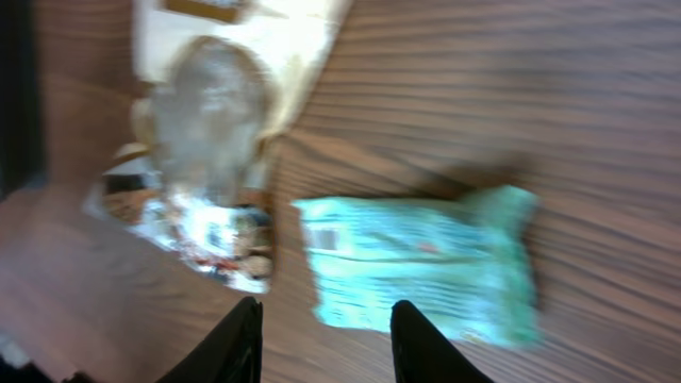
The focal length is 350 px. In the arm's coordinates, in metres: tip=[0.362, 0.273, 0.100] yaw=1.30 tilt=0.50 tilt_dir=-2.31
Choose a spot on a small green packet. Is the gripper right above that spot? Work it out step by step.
Small green packet: at (429, 251)
Where the gripper would land: (413, 230)
Gap right in the image ≈ 0.009 m
Gap up in the image ≈ -0.009 m
Image right, in the arm's axes = (cos(yaw), sin(yaw)) = (cos(1.30), sin(1.30)) = (0.267, 0.964)
Image up, in the arm's axes = (-sin(yaw), cos(yaw)) = (-0.964, 0.267)
Move = gap right * image right + gap up * image up = 0.009 * (0.267, 0.964) + (-0.009) * (-0.964, 0.267) = (0.011, 0.006) m
New position = tip + move = (0.362, 0.273) + (0.011, 0.006) = (0.373, 0.279) m
Length of the move = sqrt(0.011^2 + 0.006^2) = 0.013 m
Lined up (within 0.02 m)? 0.013 < 0.02, so yes
